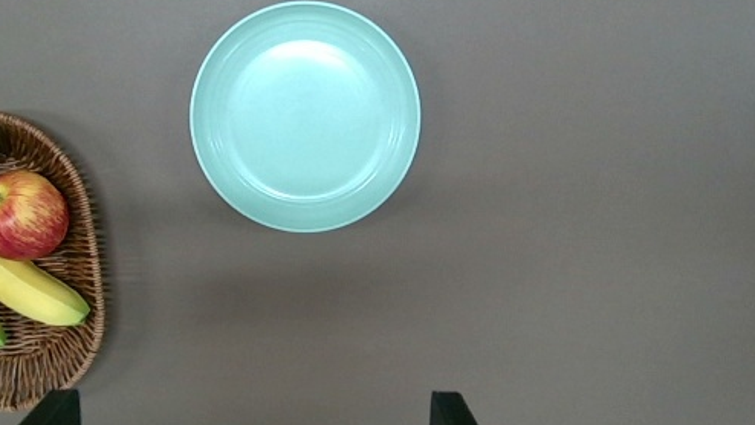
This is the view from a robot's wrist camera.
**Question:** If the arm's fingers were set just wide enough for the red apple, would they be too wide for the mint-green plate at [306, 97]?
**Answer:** No

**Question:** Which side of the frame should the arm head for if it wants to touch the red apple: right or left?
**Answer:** Left

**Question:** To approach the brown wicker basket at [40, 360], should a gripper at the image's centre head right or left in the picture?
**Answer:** Left

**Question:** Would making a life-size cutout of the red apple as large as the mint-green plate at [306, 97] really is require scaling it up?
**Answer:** Yes

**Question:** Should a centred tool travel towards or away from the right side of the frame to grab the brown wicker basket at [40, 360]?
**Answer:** Away from

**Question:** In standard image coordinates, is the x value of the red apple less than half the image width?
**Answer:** Yes

